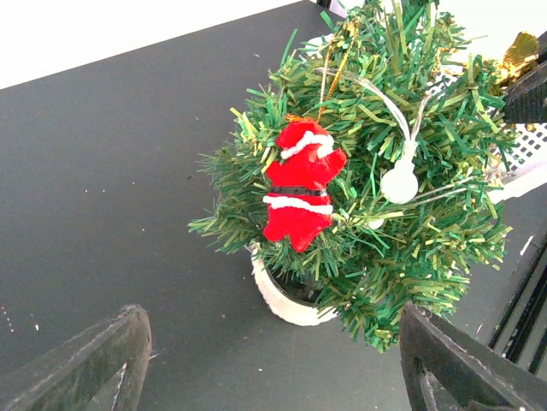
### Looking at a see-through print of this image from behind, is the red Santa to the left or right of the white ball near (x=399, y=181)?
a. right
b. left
a

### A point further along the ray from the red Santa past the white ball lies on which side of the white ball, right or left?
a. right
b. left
a

